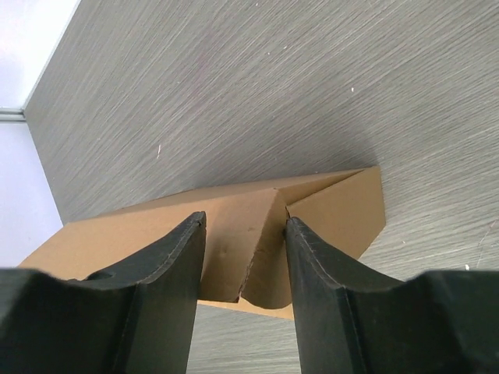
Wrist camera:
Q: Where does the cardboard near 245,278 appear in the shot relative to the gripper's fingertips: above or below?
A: Below.
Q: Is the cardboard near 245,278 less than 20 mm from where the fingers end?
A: No.
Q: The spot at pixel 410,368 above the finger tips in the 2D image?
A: No.
